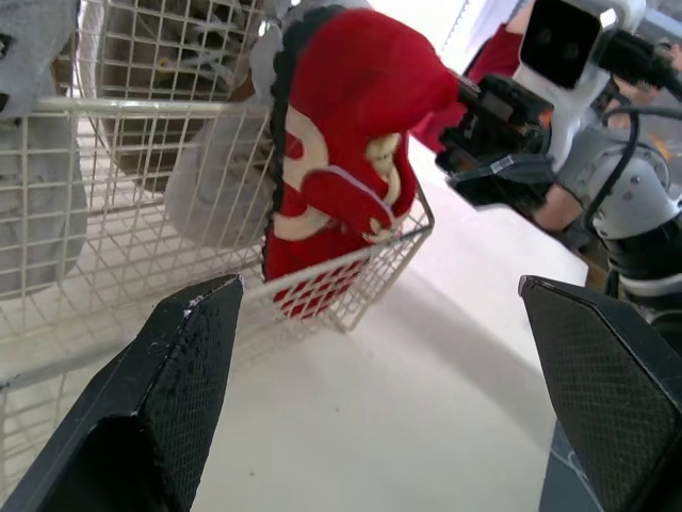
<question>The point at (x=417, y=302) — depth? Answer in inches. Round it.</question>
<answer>14 inches.</answer>
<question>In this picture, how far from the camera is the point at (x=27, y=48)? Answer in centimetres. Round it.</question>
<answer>11 centimetres.</answer>
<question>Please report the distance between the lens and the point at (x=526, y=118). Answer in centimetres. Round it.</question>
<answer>22 centimetres.</answer>
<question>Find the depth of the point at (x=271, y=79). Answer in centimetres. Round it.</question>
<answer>20 centimetres.</answer>
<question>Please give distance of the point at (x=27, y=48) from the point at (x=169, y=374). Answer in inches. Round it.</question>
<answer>4 inches.</answer>
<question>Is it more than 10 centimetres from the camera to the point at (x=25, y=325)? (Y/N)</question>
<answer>Y.</answer>
